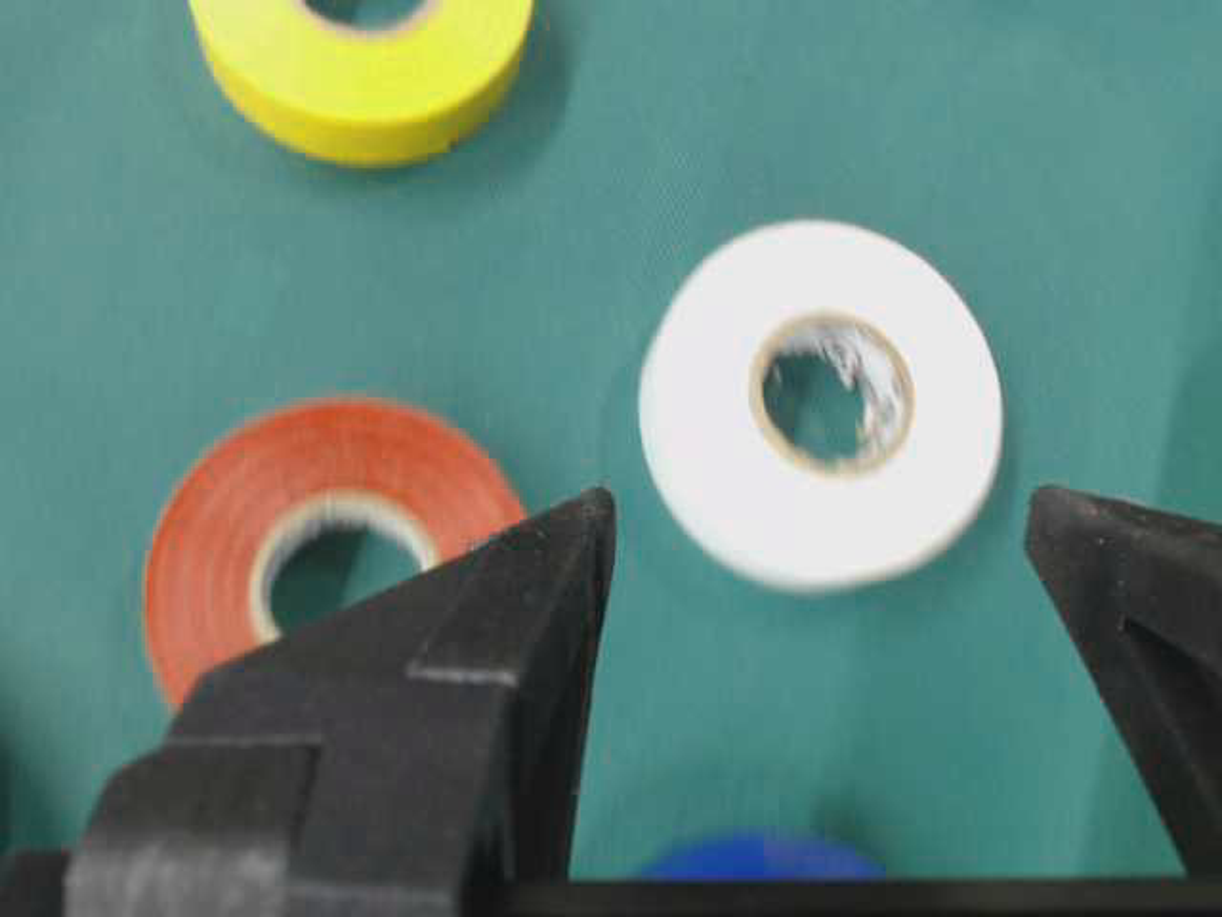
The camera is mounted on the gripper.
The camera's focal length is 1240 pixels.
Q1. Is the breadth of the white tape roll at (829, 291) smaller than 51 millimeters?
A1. no

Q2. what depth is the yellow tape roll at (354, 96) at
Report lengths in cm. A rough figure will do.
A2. roughly 26 centimeters

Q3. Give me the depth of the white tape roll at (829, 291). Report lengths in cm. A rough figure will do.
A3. roughly 27 centimeters

